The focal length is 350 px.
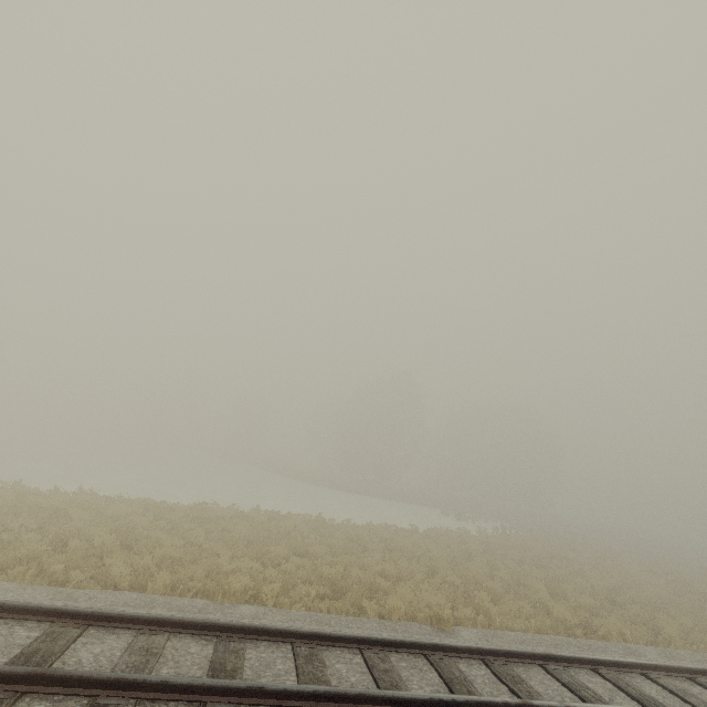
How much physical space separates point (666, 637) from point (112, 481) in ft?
94.9

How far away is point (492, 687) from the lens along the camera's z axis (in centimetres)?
589

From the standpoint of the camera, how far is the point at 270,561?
11.2 metres

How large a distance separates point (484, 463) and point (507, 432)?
6890 mm

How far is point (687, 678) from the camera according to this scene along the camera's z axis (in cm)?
755

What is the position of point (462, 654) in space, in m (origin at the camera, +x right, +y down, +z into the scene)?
(2.04, 5.64, 6.62)

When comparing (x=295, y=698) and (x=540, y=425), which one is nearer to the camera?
(x=295, y=698)

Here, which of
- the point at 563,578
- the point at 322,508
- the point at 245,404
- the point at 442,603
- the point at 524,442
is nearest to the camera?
the point at 442,603

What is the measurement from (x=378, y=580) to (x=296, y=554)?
3.71 m

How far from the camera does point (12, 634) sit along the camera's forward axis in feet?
16.4

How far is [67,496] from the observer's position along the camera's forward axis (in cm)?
1330

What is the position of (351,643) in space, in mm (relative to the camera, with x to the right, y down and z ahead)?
(-29, 5137, 6262)

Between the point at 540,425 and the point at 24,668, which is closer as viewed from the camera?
the point at 24,668

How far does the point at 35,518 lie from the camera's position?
10.3 meters

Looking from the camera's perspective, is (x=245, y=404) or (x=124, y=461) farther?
(x=245, y=404)

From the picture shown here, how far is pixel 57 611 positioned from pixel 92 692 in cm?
194

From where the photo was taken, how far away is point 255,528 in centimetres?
1377

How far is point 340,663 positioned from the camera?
578 centimetres

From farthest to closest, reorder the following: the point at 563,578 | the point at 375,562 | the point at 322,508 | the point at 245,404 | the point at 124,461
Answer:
the point at 245,404 → the point at 124,461 → the point at 322,508 → the point at 563,578 → the point at 375,562
